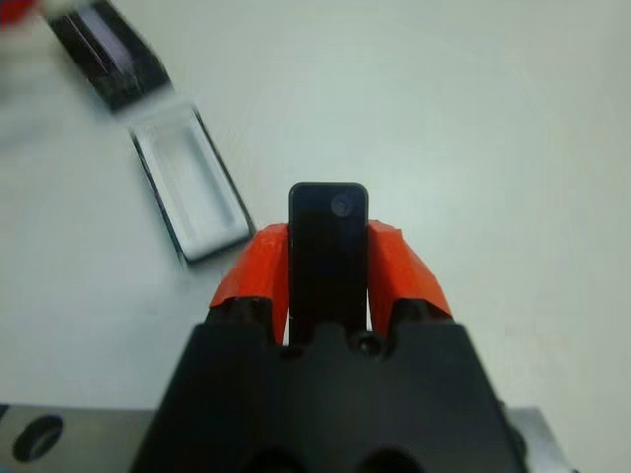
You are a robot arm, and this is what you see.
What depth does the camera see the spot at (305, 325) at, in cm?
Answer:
11.2 centimetres
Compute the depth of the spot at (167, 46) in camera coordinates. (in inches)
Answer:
9.9 inches
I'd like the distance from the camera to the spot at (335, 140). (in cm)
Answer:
22.6 centimetres
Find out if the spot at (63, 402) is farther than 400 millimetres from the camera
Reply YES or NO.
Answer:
NO
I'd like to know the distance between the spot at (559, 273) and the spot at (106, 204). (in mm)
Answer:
314 millimetres
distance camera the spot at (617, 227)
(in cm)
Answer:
20.8 centimetres
